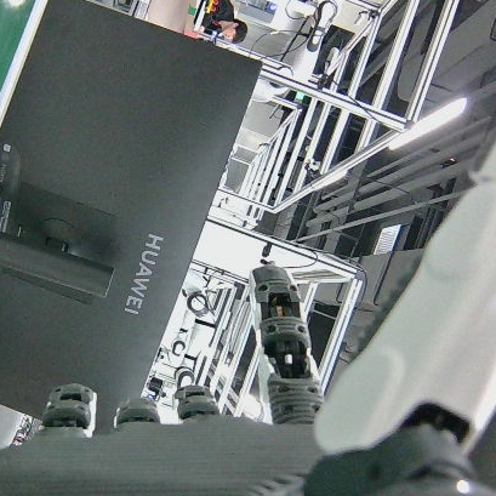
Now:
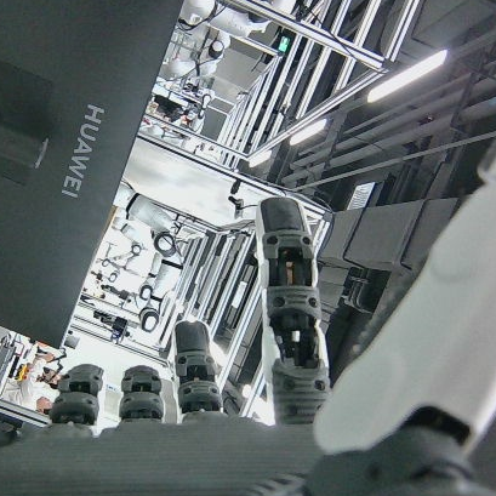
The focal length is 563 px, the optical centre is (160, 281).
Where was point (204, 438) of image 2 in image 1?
on the gripper
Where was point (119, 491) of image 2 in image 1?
on the gripper
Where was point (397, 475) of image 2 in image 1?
on the gripper
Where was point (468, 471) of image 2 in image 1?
on the gripper
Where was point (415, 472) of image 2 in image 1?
on the gripper
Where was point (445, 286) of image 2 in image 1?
on the gripper
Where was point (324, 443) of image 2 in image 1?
on the gripper
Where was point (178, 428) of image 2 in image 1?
on the gripper
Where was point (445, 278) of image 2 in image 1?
on the gripper
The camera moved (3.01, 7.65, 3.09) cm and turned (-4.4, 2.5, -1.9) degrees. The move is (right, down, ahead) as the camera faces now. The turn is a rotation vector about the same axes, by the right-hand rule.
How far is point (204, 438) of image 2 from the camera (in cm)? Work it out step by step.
Same point in image 1: it moves with the camera, so can't triangulate
Depth by eye ~ 9.5 cm
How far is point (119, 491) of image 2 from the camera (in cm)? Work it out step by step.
Same point in image 1: it moves with the camera, so can't triangulate
Depth by eye ~ 8.1 cm
